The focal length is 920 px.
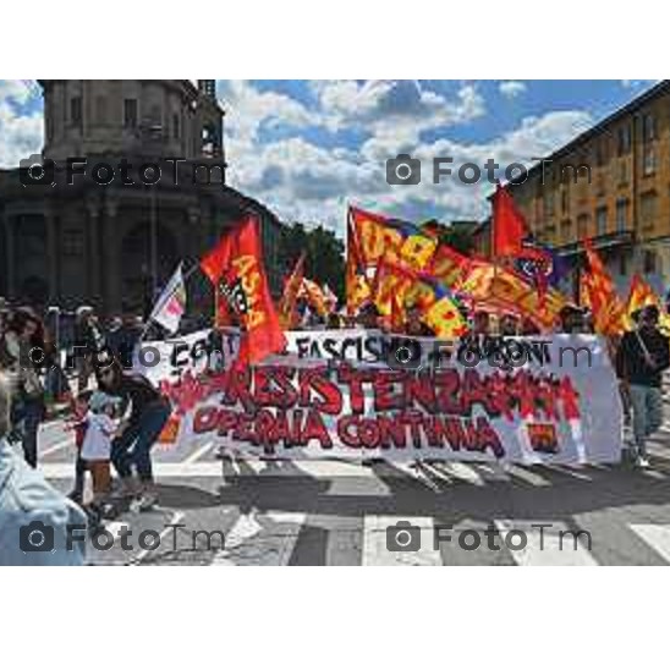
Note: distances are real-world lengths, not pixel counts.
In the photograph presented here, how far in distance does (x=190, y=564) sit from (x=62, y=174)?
2.69 m

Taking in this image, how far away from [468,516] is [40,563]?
4.40 meters

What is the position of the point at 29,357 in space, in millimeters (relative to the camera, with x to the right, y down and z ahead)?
(-2403, 178, 7204)

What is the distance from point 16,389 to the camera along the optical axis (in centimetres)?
712

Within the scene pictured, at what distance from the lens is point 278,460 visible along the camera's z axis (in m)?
7.97

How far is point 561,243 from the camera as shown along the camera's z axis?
837 centimetres

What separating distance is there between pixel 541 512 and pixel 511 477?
121cm

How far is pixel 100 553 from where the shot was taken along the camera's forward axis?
550cm

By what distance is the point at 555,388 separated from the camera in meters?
7.95

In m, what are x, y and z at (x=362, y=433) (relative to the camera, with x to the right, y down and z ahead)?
(0.23, 0.84, 7.79)

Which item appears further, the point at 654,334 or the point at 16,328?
the point at 654,334

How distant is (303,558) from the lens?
540 cm

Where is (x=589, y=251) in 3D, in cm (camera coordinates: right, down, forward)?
(229, -75, 822)

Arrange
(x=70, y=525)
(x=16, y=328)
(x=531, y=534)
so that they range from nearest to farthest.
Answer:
(x=70, y=525), (x=531, y=534), (x=16, y=328)

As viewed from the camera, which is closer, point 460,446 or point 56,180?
point 56,180

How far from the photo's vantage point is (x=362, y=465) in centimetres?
810

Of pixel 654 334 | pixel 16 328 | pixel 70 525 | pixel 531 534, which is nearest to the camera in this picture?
pixel 70 525

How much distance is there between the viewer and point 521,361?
7.90 meters

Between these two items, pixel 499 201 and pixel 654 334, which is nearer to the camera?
pixel 499 201

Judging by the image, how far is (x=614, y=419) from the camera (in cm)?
811

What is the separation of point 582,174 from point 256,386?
3.16 m

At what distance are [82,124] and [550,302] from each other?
5.00 meters

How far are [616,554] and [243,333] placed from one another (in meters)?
3.40
